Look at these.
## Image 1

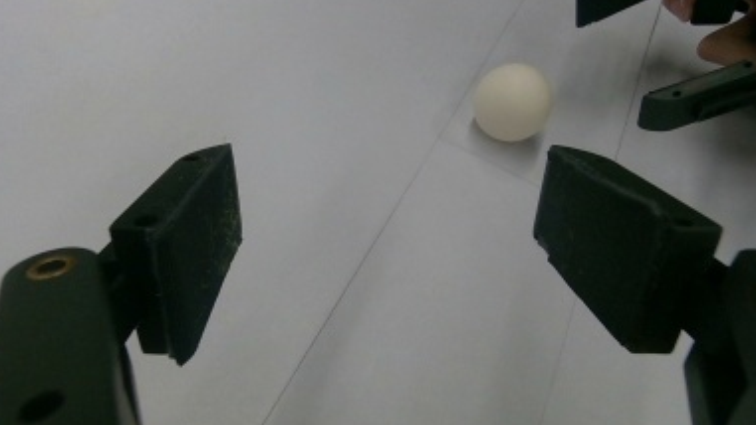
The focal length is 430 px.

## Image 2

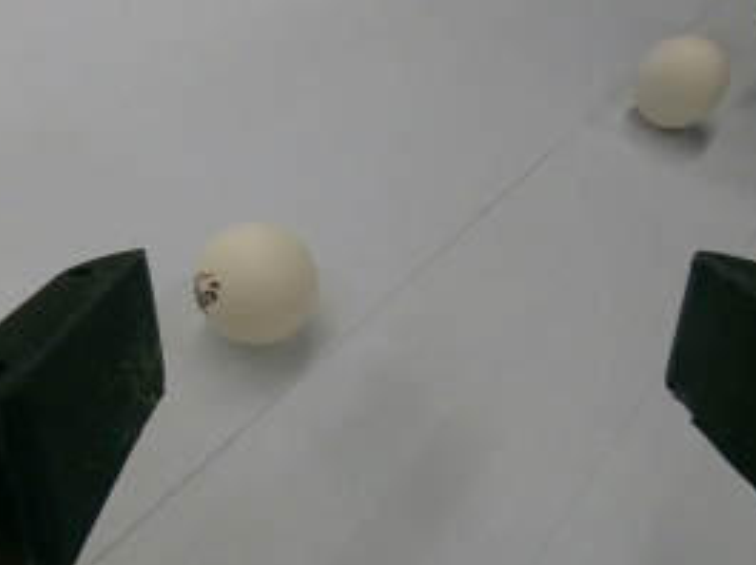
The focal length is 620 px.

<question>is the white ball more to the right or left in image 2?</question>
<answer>left</answer>
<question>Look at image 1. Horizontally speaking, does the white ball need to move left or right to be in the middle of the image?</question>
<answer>left</answer>
